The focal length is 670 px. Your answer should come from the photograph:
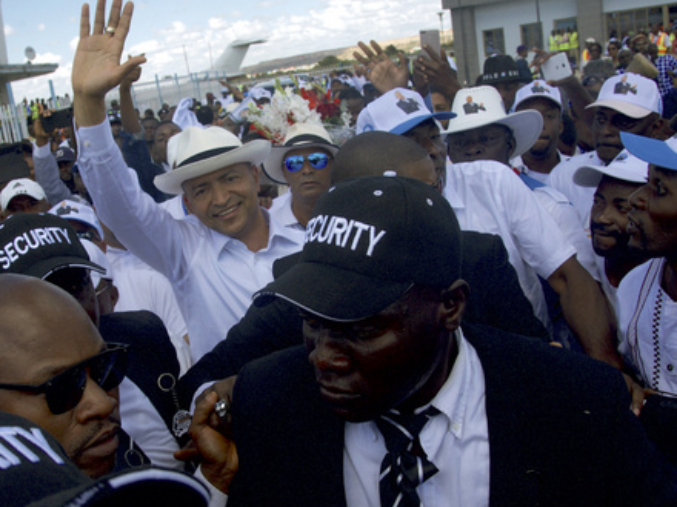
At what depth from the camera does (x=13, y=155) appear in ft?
20.7

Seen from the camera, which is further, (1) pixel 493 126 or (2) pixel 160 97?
(2) pixel 160 97

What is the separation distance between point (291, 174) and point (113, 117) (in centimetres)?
1159

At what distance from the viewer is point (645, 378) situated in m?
2.50

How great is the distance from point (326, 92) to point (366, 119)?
5.09 meters

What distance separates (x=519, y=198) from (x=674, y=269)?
979mm

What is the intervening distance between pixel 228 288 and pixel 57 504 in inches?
96.9

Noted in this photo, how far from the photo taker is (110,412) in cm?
155

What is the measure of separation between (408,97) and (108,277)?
2.05m

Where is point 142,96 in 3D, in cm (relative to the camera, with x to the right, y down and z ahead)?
(-657, -529, 2200)

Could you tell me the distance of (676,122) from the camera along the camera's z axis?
182 inches

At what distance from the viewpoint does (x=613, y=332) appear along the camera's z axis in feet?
9.63

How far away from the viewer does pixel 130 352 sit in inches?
91.7

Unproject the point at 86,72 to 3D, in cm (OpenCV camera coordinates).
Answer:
(-99, -71, 256)

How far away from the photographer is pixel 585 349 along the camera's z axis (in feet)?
9.48

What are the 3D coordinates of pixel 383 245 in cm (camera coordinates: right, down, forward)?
(10, -2, 159)

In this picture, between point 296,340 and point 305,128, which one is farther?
point 305,128

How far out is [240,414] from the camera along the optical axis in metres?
1.73

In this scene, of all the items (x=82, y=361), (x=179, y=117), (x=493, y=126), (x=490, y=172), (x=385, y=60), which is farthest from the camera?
(x=179, y=117)

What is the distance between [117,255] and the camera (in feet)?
13.5

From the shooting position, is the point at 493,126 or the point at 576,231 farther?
the point at 493,126

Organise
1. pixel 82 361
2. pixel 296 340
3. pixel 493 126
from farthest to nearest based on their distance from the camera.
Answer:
pixel 493 126
pixel 296 340
pixel 82 361

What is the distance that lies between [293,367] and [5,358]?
720 mm
